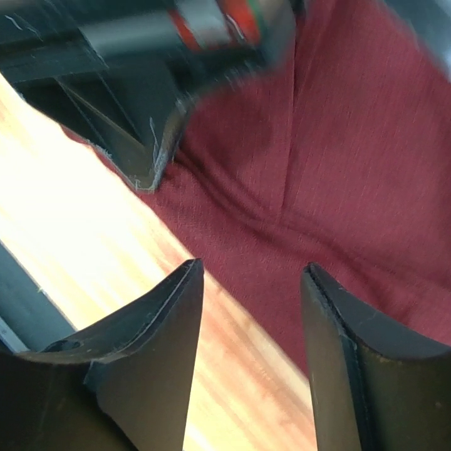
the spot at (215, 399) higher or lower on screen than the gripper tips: lower
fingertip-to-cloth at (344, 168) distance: 10.4cm
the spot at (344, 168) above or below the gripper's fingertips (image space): above
